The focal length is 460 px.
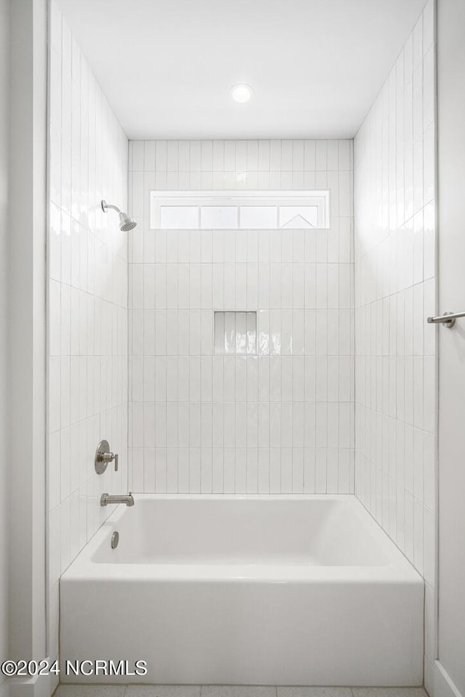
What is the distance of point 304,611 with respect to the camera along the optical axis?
67.6 inches

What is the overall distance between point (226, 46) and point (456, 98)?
3.24ft

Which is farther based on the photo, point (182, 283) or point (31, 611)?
point (182, 283)

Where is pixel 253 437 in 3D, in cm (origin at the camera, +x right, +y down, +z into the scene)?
(12, 53, 272)

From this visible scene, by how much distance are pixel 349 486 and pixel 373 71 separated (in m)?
2.18

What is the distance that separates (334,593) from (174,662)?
2.15 ft

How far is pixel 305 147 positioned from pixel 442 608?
7.93 feet

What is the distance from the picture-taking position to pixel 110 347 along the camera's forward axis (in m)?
2.39

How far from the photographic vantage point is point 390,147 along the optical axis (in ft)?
6.83

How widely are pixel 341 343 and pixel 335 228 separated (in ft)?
2.27

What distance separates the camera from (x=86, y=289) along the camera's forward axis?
2034 mm

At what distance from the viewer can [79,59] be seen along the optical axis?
195 centimetres

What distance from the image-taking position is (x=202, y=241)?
108 inches

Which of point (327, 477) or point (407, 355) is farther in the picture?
point (327, 477)

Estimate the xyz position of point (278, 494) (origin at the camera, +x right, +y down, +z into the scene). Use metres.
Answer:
(0.27, 0.87, 2.71)

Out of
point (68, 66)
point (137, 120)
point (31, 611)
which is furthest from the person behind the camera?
point (137, 120)

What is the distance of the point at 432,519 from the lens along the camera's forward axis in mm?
1629

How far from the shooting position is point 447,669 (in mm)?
1535

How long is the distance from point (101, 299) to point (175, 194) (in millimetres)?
949

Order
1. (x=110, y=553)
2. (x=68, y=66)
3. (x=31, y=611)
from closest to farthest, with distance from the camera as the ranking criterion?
(x=31, y=611), (x=68, y=66), (x=110, y=553)

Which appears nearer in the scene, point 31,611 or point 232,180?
point 31,611

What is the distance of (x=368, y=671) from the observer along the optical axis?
1.71 metres

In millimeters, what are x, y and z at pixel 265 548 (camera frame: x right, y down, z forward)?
(184, 1131, 2596)
